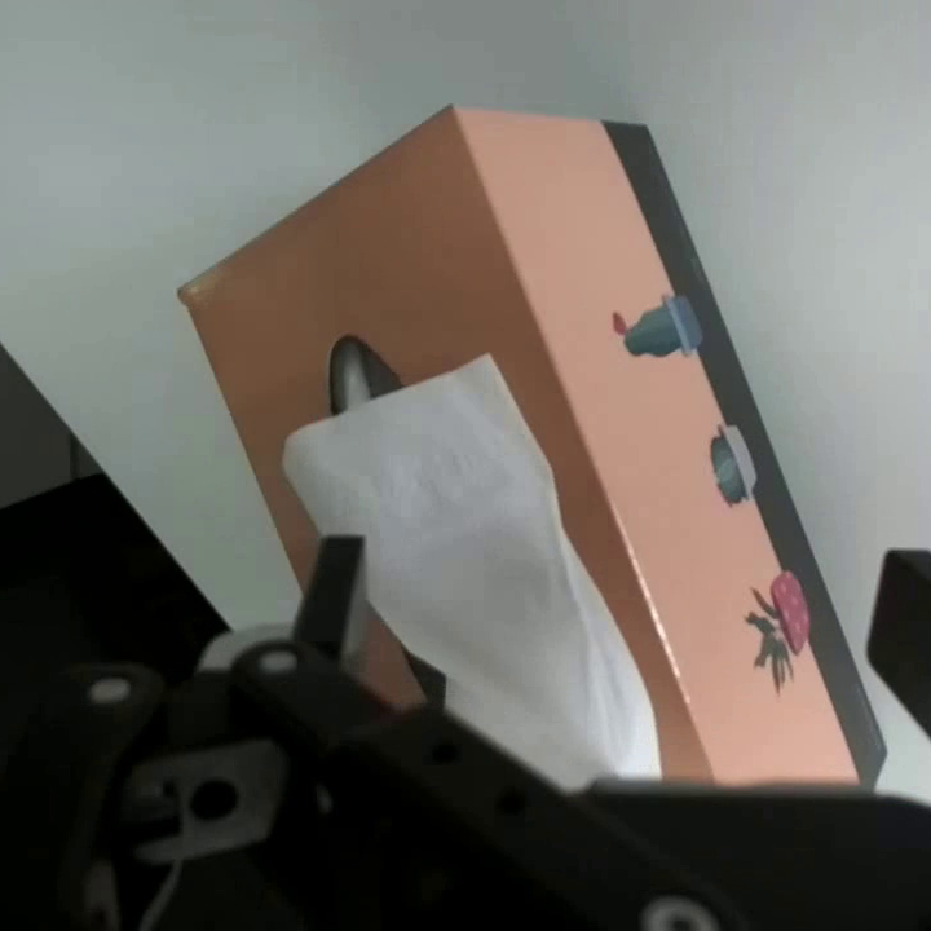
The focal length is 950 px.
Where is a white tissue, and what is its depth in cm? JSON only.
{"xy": [417, 473], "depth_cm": 21.4}
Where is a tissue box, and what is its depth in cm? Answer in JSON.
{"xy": [497, 243], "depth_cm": 22.8}
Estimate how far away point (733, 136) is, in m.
0.306
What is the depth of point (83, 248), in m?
0.504
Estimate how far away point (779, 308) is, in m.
0.314
